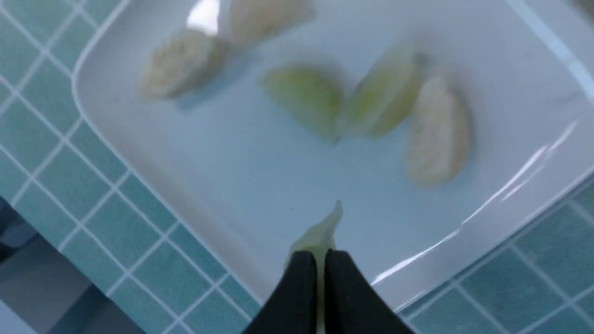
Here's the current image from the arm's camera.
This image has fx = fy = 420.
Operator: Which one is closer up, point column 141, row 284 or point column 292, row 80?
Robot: Point column 292, row 80.
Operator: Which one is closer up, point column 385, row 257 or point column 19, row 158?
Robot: Point column 385, row 257.
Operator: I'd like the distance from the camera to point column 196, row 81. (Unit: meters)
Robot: About 0.256 m.
